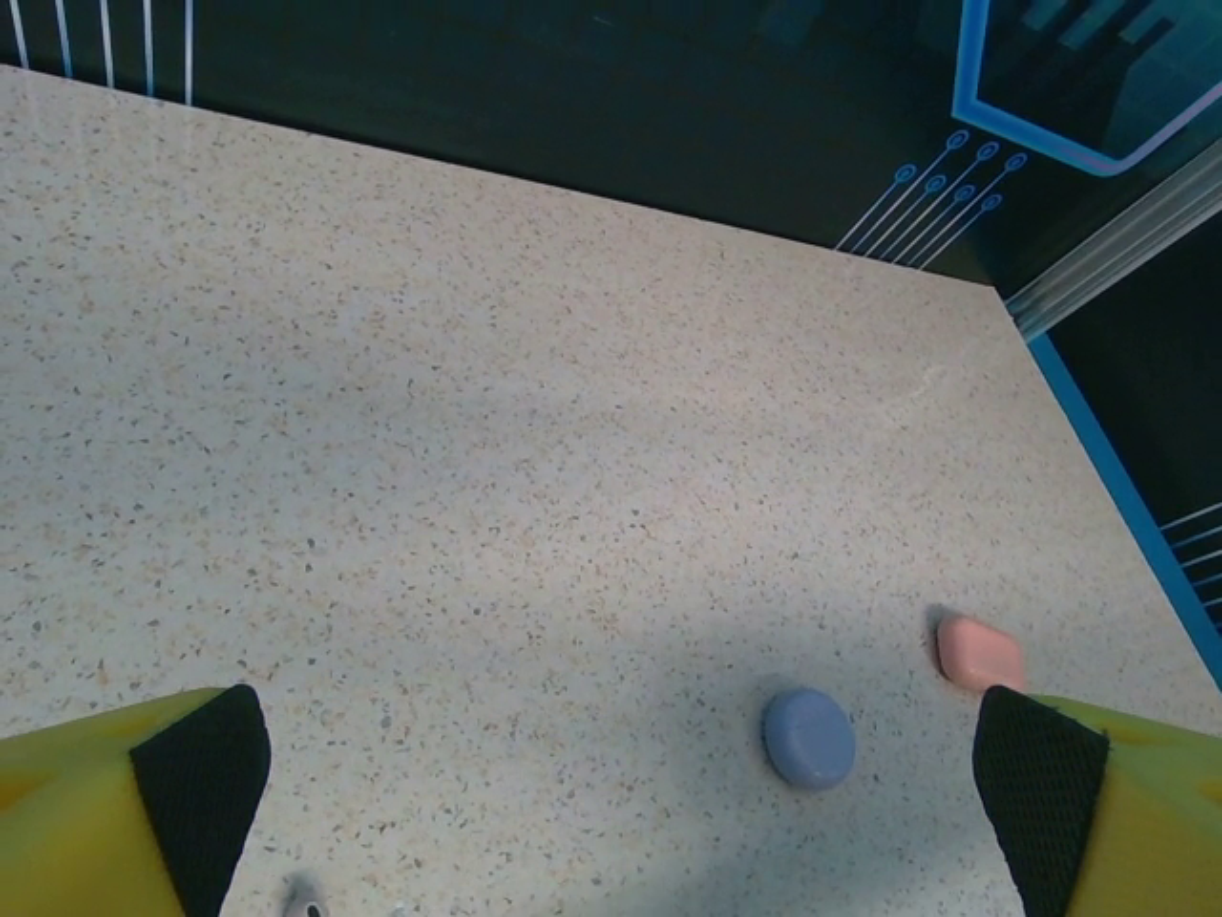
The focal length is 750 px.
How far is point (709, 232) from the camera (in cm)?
58.3
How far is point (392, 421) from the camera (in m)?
0.374
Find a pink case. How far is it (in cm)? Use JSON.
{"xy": [978, 654], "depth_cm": 45.1}
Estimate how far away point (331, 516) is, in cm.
33.6
